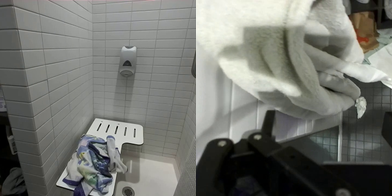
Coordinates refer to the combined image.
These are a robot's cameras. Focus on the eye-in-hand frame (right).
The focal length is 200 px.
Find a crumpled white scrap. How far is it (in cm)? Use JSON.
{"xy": [361, 107], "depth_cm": 143.2}
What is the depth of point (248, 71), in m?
0.228
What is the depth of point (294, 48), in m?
0.195
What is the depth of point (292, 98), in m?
0.241
